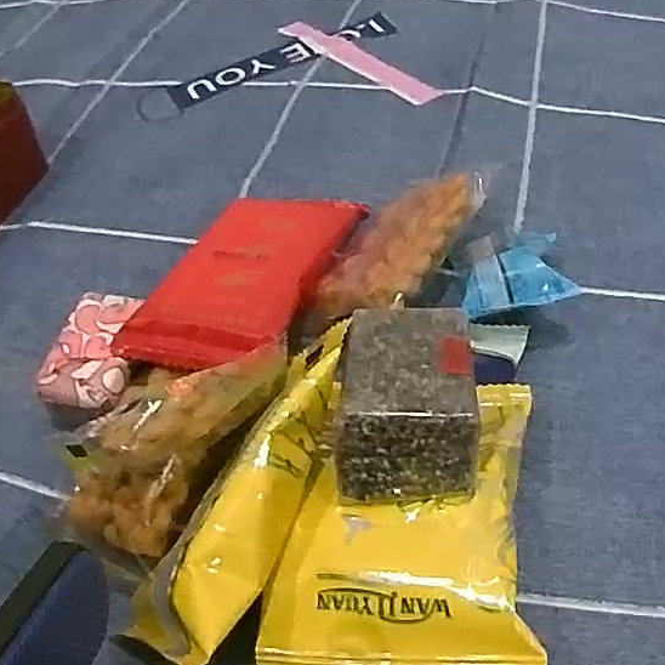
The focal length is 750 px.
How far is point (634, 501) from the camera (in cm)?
22.8
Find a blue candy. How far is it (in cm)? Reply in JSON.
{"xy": [518, 279], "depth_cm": 25.8}
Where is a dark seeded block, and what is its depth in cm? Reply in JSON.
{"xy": [407, 414], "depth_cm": 18.3}
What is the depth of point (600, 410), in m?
0.250
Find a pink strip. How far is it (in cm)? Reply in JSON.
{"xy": [361, 62], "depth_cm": 40.0}
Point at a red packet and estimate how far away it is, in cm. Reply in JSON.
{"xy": [249, 272], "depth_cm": 26.7}
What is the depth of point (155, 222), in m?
0.322
